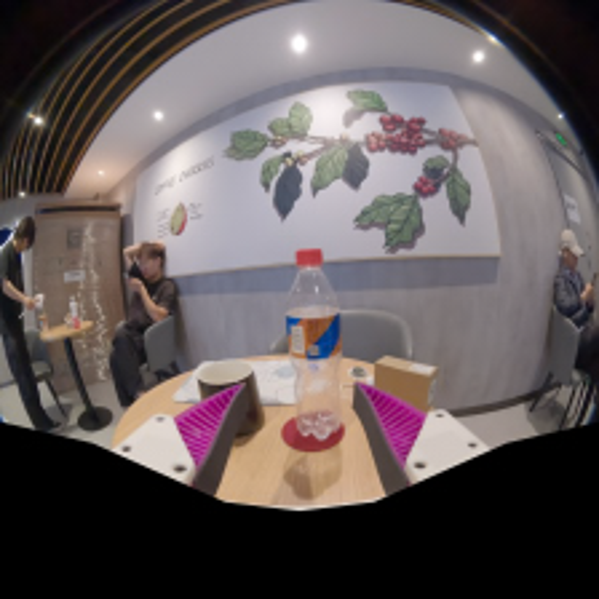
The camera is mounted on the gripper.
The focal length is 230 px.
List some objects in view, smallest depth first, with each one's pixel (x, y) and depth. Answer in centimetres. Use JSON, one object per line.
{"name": "small round wooden table", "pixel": [263, 469], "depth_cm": 22.5}
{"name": "clear plastic bottle", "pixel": [314, 308], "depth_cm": 23.9}
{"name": "red round coaster", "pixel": [292, 437], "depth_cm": 28.6}
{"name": "dark mug", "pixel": [220, 375], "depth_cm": 30.3}
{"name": "brown cardboard box", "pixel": [413, 383], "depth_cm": 30.6}
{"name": "white paper sheet", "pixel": [274, 378], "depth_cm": 47.8}
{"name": "coffee plant wall picture", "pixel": [362, 169], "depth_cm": 109.7}
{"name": "gray chair", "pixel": [367, 335], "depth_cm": 110.1}
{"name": "gray chair", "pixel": [159, 367], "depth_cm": 146.2}

